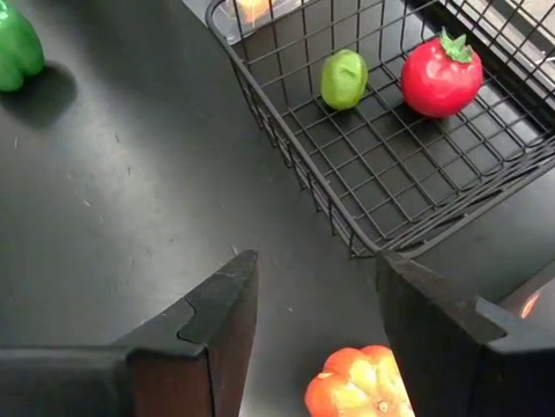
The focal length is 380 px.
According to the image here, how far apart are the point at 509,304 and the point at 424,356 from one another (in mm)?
270

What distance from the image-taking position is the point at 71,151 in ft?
1.212

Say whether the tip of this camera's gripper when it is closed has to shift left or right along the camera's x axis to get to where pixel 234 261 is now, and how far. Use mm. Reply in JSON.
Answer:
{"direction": "left", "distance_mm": 25}

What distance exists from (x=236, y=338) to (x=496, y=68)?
1.365ft

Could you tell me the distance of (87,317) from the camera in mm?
311

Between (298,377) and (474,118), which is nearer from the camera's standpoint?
(298,377)

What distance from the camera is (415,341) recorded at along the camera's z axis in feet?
0.267

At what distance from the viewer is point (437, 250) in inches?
12.60

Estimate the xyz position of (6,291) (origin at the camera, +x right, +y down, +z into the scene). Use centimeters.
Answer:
(-22.5, 6.9, 32.2)

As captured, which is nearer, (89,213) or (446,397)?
(446,397)

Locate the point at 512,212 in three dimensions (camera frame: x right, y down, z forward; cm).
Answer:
(20.9, 0.4, 32.9)

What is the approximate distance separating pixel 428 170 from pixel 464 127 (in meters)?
0.062

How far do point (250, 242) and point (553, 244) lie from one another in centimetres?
26.1

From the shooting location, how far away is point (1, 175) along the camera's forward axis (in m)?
0.363

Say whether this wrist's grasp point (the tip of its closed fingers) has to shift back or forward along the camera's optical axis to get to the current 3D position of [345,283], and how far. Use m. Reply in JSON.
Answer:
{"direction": "forward", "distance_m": 0.205}

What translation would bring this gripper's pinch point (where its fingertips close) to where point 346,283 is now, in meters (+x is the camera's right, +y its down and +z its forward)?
(0.043, 0.043, 0.205)

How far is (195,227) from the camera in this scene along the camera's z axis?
0.337 meters

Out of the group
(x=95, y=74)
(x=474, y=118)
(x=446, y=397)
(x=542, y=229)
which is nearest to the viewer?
(x=446, y=397)

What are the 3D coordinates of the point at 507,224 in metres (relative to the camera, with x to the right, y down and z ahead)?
(0.202, 0.014, 0.326)

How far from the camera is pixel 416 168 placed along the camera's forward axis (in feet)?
1.144

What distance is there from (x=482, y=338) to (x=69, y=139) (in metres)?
0.402

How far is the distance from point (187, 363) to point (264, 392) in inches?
10.23

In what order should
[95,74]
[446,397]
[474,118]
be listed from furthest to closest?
[95,74] → [474,118] → [446,397]

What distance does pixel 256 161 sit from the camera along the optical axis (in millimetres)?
358

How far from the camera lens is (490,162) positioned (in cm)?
34.8

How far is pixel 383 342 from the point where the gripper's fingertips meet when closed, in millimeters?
217

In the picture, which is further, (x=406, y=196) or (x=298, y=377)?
(x=406, y=196)
